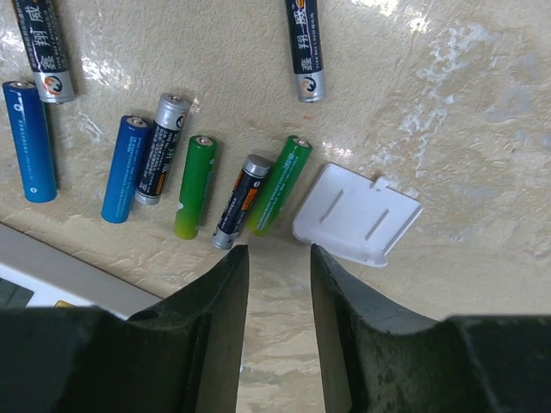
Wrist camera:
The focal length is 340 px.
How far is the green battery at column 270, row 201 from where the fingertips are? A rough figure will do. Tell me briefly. Around 1in to the green battery at column 270, row 201.
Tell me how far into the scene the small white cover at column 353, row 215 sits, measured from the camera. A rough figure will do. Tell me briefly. About 6in from the camera.
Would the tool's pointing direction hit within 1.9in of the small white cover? Yes.
